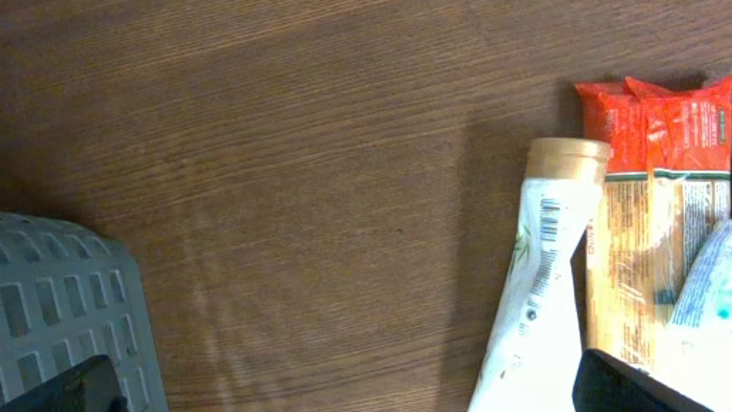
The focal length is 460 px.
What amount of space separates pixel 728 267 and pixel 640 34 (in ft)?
0.556

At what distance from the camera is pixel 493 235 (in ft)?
1.102

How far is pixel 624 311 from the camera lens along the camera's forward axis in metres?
0.298

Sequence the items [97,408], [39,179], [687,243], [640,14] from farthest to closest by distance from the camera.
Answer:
1. [39,179]
2. [640,14]
3. [687,243]
4. [97,408]

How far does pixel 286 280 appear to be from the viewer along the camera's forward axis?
34.6 centimetres

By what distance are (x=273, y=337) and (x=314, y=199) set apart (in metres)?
0.109

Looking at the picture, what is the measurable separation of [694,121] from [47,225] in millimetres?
408

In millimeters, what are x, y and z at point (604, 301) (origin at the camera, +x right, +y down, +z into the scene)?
(155, 63, 303)

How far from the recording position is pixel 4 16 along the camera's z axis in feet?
1.216

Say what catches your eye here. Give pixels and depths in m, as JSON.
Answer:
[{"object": "grey slotted basket", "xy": [9, 330], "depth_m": 0.203}, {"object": "white tube", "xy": [540, 300], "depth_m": 0.295}]

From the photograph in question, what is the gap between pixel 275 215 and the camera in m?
0.349

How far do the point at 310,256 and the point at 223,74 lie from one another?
156 millimetres

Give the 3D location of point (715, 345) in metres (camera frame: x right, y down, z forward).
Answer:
(0.198, 0.079, 0.264)

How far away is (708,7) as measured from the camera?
32.9cm

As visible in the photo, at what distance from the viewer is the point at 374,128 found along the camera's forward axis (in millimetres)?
345

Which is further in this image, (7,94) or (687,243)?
(7,94)

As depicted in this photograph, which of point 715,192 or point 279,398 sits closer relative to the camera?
point 715,192

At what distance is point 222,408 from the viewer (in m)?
0.347
